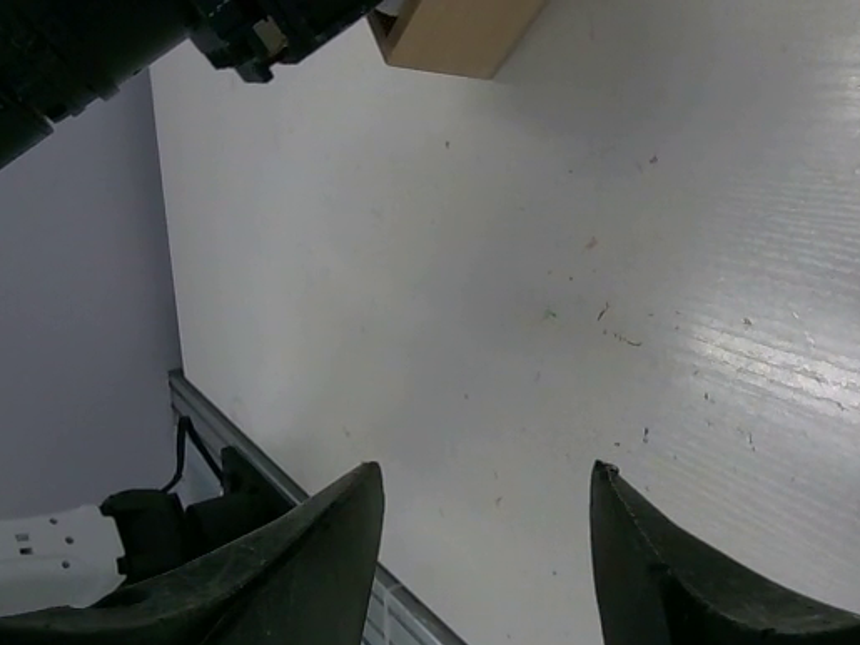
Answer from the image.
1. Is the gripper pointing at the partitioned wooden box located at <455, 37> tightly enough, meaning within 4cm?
Yes
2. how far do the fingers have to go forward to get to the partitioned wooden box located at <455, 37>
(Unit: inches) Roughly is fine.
7
